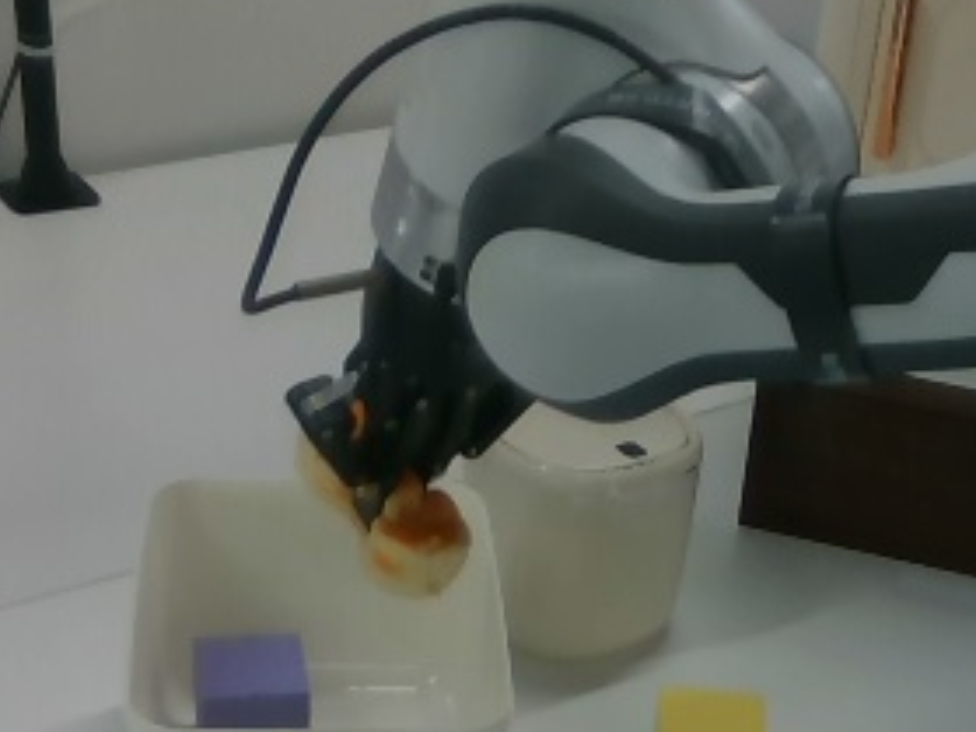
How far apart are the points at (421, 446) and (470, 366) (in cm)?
10.4
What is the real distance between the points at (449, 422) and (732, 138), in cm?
26.5
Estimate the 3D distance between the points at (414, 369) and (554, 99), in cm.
16.3
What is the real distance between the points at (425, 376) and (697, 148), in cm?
21.5
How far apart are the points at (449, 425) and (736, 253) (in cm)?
31.4
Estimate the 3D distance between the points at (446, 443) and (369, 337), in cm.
9.1
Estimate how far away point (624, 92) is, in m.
0.771
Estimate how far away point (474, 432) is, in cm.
101.0
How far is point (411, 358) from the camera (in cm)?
91.3
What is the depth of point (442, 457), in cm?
100.9
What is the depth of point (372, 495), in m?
1.016
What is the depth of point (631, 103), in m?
0.759
